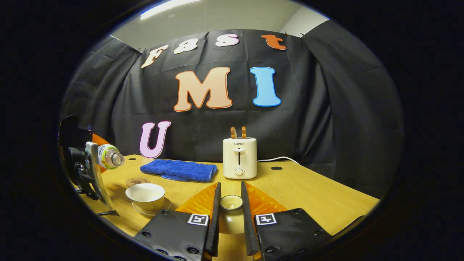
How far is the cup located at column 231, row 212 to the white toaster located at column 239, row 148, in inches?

12.7 inches.

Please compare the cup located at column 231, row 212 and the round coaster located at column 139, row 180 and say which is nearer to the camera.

The cup.

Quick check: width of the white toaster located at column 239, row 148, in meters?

0.128 meters.

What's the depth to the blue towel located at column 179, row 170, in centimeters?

42.0 centimeters.

